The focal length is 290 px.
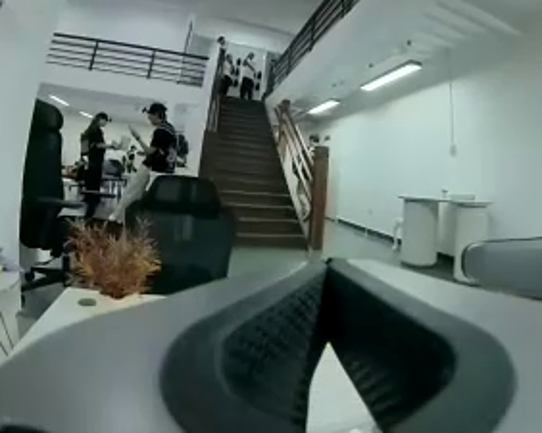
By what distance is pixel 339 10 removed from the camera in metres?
3.07

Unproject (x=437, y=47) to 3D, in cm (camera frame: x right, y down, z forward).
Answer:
(193.2, -188.8, 258.8)

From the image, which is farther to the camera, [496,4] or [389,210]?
[389,210]

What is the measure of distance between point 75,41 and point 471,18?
7.54 metres

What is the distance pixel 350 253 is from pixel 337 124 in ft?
9.88

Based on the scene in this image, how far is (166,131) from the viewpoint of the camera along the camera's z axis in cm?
317.3

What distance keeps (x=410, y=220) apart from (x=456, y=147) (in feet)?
3.18

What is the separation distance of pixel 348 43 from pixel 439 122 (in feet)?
4.72

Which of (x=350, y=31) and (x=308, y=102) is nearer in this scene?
(x=350, y=31)

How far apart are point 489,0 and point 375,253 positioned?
9.702ft

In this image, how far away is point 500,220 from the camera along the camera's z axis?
7.450ft

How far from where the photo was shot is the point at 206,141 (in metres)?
3.01

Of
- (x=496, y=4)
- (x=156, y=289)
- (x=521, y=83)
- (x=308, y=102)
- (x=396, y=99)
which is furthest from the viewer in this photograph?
(x=308, y=102)

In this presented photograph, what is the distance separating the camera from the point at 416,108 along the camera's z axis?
323.8 cm

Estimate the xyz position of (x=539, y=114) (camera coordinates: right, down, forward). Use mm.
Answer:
(2279, -711, 1722)

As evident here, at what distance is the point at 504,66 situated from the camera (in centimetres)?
192.6

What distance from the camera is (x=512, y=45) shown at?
1785 millimetres

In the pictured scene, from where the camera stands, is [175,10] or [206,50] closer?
[175,10]

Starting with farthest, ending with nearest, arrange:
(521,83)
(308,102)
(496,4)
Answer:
1. (308,102)
2. (521,83)
3. (496,4)

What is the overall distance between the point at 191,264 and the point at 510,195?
265.1 cm

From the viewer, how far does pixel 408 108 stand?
11.113ft

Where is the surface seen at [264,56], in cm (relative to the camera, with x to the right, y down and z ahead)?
(-30.4, -429.7, 710.5)

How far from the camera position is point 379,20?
214.8 centimetres
